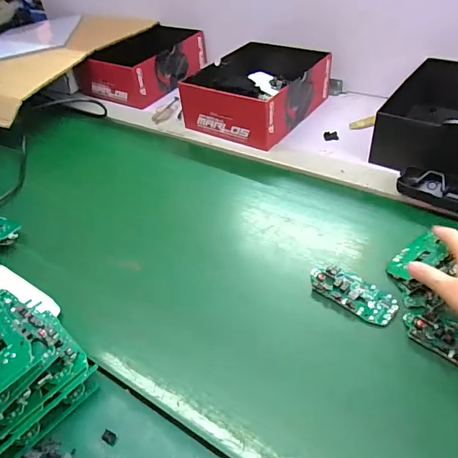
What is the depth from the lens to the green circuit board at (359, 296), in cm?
44.5
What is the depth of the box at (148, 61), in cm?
91.2
